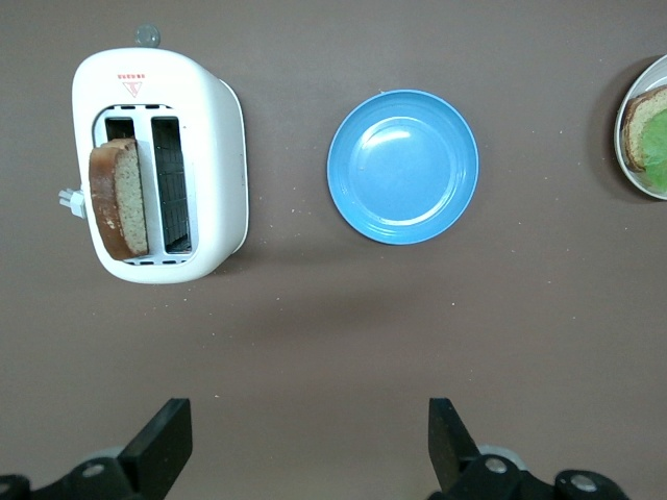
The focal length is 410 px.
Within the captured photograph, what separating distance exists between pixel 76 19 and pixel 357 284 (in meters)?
0.489

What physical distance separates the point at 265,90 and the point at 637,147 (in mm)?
498

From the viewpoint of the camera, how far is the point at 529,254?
587mm

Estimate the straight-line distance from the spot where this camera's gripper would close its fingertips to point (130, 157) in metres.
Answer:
0.303

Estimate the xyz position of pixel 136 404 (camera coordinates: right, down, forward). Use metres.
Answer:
(-0.302, 0.226, 0.602)

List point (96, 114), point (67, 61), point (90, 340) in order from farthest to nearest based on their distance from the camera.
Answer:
point (90, 340), point (67, 61), point (96, 114)

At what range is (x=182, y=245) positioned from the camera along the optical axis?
44.6 cm

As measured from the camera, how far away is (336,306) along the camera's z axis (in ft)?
1.926

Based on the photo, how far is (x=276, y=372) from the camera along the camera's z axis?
604 millimetres

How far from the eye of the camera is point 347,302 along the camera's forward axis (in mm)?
587

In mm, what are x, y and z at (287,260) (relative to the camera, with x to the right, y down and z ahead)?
(-70, 9, 568)

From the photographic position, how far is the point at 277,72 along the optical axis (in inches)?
20.23

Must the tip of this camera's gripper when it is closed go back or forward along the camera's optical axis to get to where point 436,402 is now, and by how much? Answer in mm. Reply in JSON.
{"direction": "back", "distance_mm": 22}

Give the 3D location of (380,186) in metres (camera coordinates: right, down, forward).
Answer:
(0.059, -0.091, 0.546)

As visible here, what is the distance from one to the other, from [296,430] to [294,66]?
52.8 centimetres

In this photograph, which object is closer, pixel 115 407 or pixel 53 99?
pixel 53 99

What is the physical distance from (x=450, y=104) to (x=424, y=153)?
0.074 m

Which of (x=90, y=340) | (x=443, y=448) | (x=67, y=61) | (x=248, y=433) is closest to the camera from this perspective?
(x=443, y=448)

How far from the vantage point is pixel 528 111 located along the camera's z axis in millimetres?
543

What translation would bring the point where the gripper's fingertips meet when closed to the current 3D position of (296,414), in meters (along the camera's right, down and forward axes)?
(-0.052, 0.184, 0.456)

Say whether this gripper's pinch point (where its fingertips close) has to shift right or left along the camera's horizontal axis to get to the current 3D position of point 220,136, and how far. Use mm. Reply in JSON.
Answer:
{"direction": "left", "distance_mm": 105}

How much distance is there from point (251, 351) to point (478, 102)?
0.472m

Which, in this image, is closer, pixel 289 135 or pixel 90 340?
pixel 289 135

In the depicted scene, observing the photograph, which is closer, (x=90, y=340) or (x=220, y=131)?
(x=220, y=131)

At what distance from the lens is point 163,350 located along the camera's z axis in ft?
1.923

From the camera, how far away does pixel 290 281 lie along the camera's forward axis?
22.64 inches

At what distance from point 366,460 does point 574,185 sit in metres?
0.524
